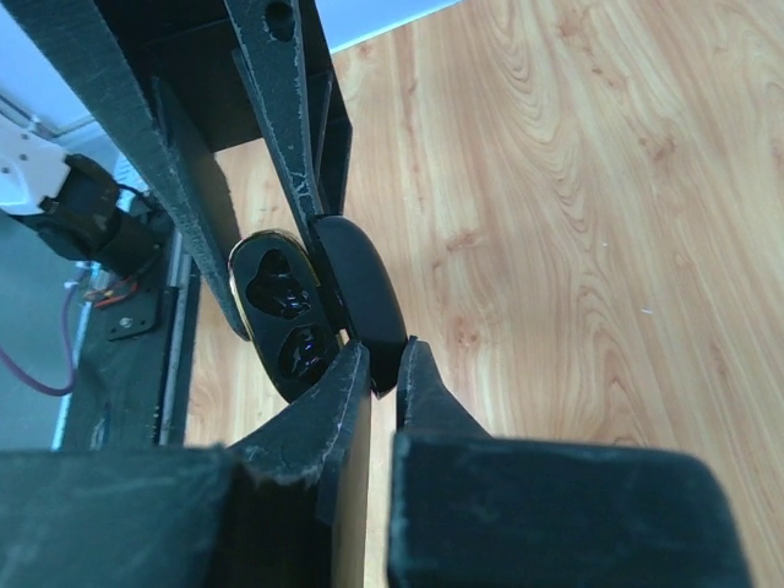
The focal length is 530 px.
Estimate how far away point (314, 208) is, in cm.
14.5
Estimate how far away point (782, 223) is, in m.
0.376
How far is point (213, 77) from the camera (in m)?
0.167
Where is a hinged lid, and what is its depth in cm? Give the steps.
Location: (359, 288)
Edge pixels: (347, 308), (393, 290)
Apparent span = √((393 - 347)² + (308 - 290)²) = 49 px
True span ≈ 1.3 cm
Depth = focal length × true span / apparent span = 530 × 1.3 / 49 = 14.1 cm
